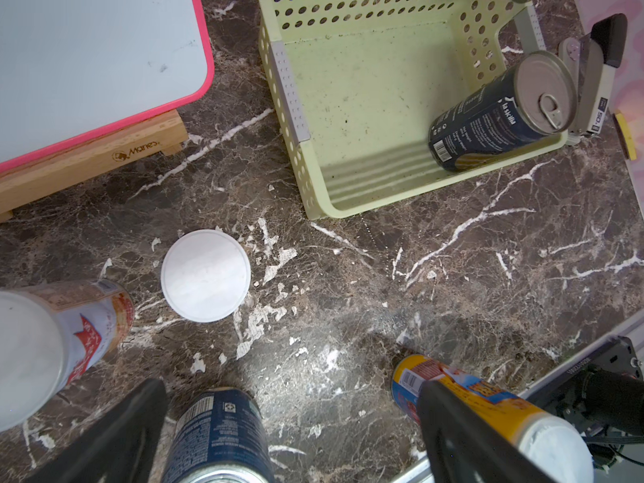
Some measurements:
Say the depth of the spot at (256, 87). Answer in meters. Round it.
about 0.29 m
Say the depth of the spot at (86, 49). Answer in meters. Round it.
about 0.16 m
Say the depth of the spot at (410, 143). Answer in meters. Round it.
about 0.35 m
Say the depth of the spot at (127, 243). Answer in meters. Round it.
about 0.24 m
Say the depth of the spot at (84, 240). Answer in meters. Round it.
about 0.23 m
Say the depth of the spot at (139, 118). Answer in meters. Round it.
about 0.20 m
